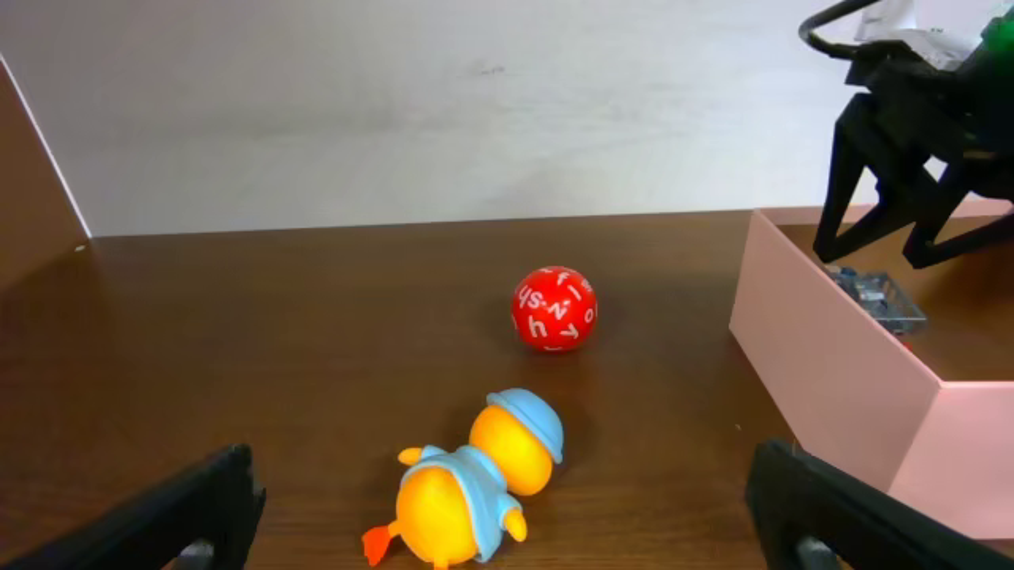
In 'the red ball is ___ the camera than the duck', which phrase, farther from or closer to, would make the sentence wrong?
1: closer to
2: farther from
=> 1
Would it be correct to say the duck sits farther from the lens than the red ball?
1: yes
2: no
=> 2
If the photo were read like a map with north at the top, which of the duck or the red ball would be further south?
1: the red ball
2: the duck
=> 2
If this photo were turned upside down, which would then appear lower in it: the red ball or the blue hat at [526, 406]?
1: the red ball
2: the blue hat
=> 1
